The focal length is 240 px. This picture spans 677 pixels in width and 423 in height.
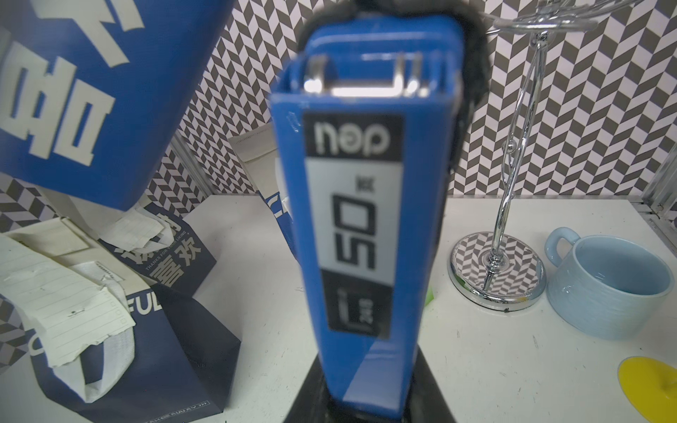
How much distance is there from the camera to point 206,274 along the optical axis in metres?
0.511

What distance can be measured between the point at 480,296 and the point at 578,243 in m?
0.142

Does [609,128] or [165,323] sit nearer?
[165,323]

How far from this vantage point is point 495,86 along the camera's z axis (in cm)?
42.6

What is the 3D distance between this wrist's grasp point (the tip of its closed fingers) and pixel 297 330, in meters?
0.327

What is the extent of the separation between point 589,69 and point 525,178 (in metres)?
0.190

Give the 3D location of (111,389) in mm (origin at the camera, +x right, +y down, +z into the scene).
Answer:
(-260, 171, 255)

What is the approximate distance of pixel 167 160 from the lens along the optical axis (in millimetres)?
685

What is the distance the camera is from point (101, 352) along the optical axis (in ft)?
0.780

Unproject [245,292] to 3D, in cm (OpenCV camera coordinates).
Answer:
(-20.6, 13.4, 45.9)

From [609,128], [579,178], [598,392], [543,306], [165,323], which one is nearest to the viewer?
[165,323]

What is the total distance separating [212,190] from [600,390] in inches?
38.10

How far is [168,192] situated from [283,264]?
1.606 ft

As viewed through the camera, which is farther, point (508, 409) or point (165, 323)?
point (508, 409)

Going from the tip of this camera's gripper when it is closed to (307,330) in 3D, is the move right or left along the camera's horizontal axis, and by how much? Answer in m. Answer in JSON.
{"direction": "left", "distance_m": 0.077}

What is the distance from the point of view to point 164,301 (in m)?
0.260

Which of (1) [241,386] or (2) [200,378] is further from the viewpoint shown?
(1) [241,386]

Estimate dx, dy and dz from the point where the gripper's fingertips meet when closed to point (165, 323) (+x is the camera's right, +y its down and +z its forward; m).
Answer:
(-0.200, 0.050, 0.151)

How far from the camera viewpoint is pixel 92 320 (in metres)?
0.226

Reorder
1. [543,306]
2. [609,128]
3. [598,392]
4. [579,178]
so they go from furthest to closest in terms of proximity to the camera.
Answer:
[579,178] → [609,128] → [543,306] → [598,392]

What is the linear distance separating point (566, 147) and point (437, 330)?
41.0 centimetres

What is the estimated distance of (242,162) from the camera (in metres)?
0.341

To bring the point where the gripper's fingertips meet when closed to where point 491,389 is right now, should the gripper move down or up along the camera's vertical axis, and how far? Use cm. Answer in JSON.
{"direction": "down", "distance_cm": 14.4}

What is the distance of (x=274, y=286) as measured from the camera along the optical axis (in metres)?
0.459

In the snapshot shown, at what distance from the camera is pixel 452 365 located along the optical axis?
1.033ft

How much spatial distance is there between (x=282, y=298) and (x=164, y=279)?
8.39 inches

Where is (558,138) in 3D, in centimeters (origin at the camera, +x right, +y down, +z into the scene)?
(38.8, -14.3, 44.5)
